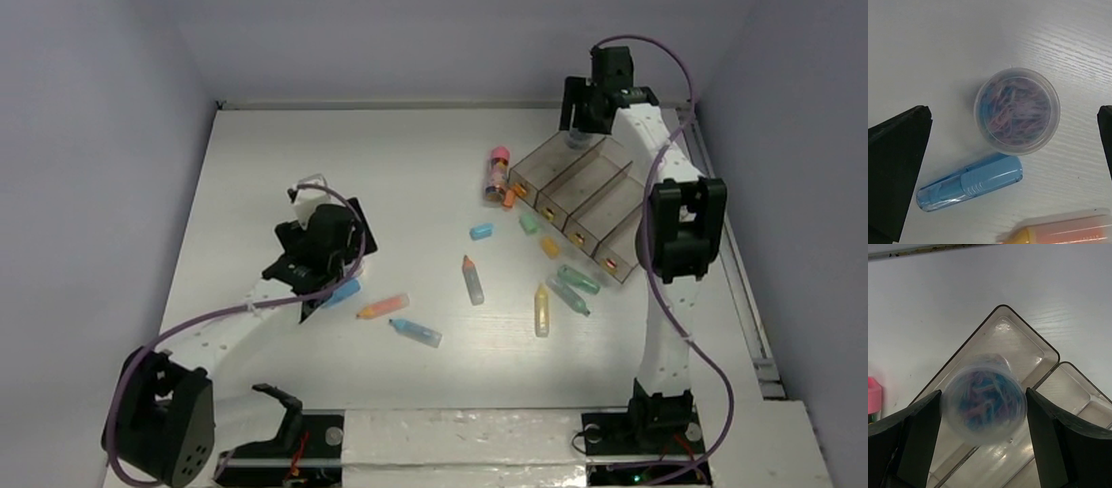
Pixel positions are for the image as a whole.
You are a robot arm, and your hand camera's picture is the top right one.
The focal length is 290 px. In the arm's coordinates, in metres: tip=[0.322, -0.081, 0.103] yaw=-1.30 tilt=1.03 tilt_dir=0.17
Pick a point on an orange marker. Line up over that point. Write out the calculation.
Orange marker: pixel (1060, 233)
Spot straight below the gripper: (1004, 112)
Gap right in the picture ~ 0.051 m
Gap up in the picture ~ -0.098 m
Picture right, in the arm's axes = (cos(yaw), sin(yaw)) = (cos(-1.30), sin(-1.30)) = (0.267, -0.964)
Picture up, in the arm's axes = (-sin(yaw), cos(yaw)) = (0.964, 0.267)
Move = gap right * picture right + gap up * picture up = 0.051 * (0.267, -0.964) + (-0.098) * (0.964, 0.267) = (-0.081, -0.075) m
Target = tip + move = (0.322, -0.081) + (-0.081, -0.075) = (0.241, -0.156) m
Distance to move = sqrt((-0.081)**2 + (-0.075)**2) = 0.110 m
Lined up before moving (within 0.02 m)? 0.110 >= 0.02, so no
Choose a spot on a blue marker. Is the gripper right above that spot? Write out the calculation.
Blue marker: pixel (970, 183)
Spot straight below the gripper: (1004, 112)
Gap right in the picture ~ -0.023 m
Gap up in the picture ~ -0.054 m
Picture right, in the arm's axes = (cos(yaw), sin(yaw)) = (cos(-1.30), sin(-1.30)) = (0.267, -0.964)
Picture up, in the arm's axes = (-sin(yaw), cos(yaw)) = (0.964, 0.267)
Move = gap right * picture right + gap up * picture up = -0.023 * (0.267, -0.964) + (-0.054) * (0.964, 0.267) = (-0.058, 0.008) m
Target = tip + move = (0.322, -0.081) + (-0.058, 0.008) = (0.264, -0.073) m
Distance to move = sqrt((-0.058)**2 + 0.008**2) = 0.059 m
Lined up (within 0.02 m)? 0.059 >= 0.02, so no
